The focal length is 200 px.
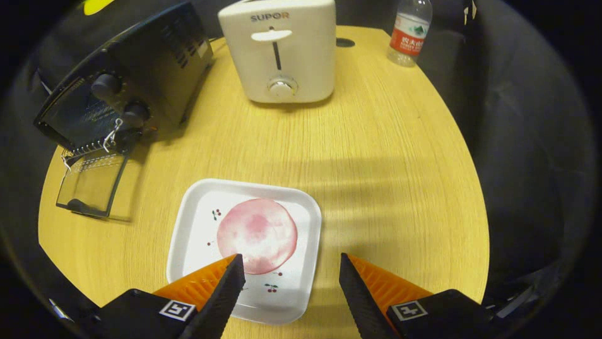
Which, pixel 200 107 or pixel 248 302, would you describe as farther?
pixel 200 107

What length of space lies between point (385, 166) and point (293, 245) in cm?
14.7

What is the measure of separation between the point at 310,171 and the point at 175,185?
17.5 cm

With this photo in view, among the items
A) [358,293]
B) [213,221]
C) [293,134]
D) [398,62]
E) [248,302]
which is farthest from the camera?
[398,62]

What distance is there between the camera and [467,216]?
0.185 metres

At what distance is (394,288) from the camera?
8.3cm

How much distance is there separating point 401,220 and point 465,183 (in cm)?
12.7

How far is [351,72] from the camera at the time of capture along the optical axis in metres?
0.334

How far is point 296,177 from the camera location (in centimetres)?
22.7

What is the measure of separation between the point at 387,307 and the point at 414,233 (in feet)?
0.457

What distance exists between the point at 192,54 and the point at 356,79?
29.5 cm

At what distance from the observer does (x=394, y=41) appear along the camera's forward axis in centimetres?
30.8

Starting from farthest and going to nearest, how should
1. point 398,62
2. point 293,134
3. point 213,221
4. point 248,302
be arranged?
point 398,62 → point 293,134 → point 213,221 → point 248,302

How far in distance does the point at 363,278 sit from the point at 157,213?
0.808 feet

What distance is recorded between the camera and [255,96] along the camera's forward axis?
0.271 meters

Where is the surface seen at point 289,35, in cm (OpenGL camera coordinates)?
(-1.1, 16.4, -17.0)

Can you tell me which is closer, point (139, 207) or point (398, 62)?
point (139, 207)

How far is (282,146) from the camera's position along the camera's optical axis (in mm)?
252

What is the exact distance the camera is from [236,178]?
0.756ft

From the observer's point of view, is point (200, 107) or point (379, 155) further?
point (200, 107)

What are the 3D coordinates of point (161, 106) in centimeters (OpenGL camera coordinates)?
(-18.2, 9.7, -20.8)

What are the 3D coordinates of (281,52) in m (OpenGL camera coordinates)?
(-0.022, 0.153, -0.194)

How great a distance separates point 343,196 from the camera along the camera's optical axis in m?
0.210
